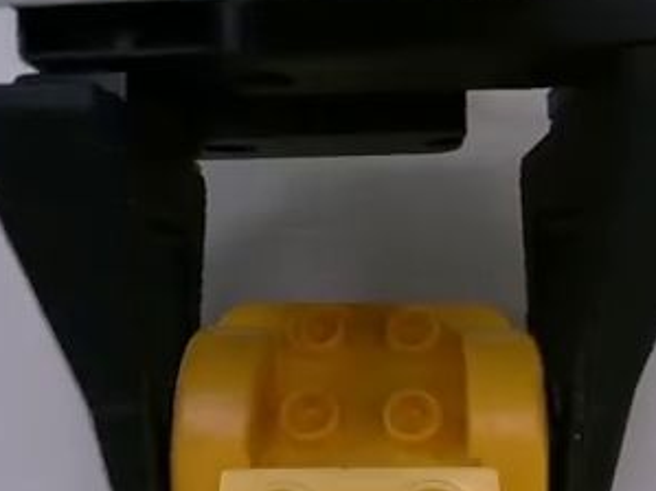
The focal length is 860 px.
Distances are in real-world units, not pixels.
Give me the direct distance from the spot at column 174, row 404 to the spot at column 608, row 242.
~6.7 centimetres
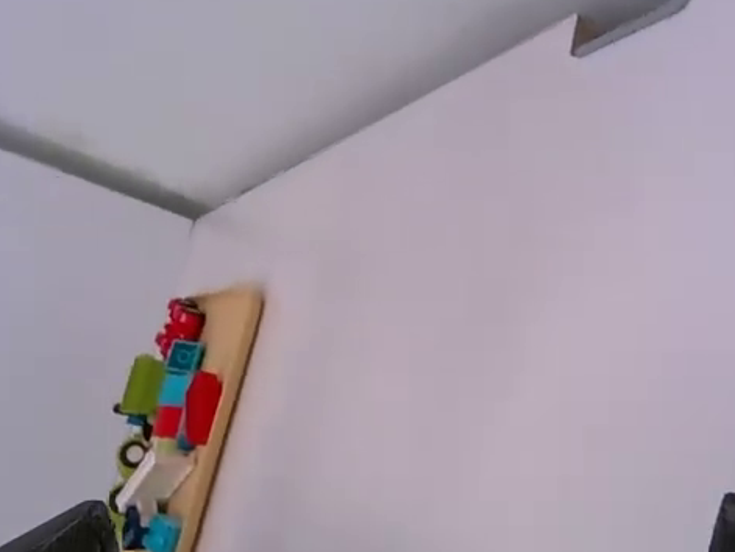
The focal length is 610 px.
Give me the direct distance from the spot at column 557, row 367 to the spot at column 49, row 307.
~76.1 centimetres
